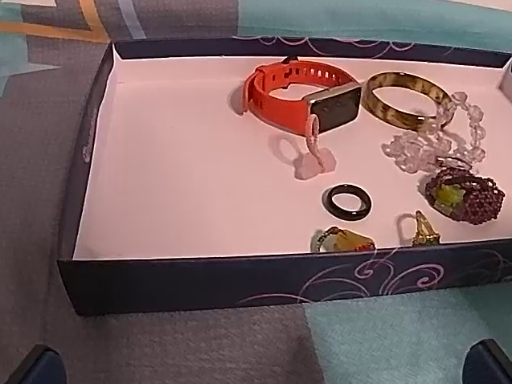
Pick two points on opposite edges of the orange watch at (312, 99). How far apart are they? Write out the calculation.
Actual size ~ 6.9 cm
Edges: (244, 84), (358, 109)
Size in the image = sqrt((358 - 244)**2 + (109 - 84)**2) = 117 px
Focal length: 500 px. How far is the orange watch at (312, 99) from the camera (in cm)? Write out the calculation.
Distance from the camera = focal length * actual size / size in the image = 500 * 6.9 / 117 = 29.5 cm
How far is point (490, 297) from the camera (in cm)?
20.4
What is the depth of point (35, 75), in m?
0.314
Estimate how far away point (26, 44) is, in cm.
34.4
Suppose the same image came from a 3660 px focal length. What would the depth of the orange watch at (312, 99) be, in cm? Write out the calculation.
Distance from the camera = focal length * actual size / size in the image = 3660 * 6.9 / 117 = 215.8 cm
